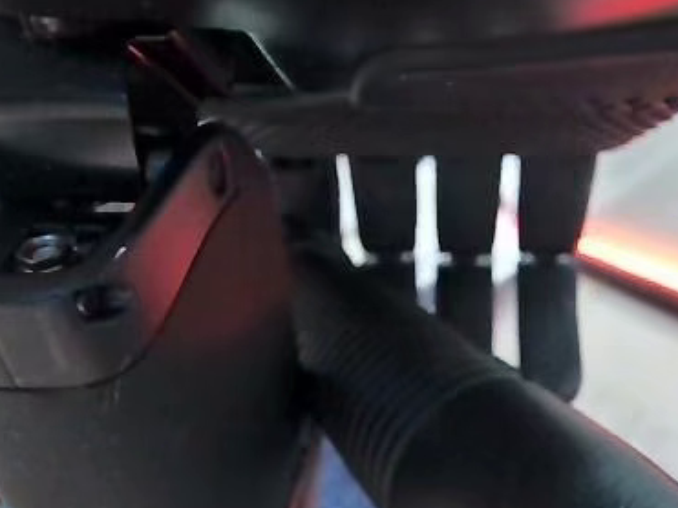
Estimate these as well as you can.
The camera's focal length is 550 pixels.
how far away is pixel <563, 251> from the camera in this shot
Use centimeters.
13
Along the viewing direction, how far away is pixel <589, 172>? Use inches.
5
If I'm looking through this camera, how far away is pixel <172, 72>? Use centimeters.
6
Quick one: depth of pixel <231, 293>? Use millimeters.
66
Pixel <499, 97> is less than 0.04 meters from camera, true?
No.
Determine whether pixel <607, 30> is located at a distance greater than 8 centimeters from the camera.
No.
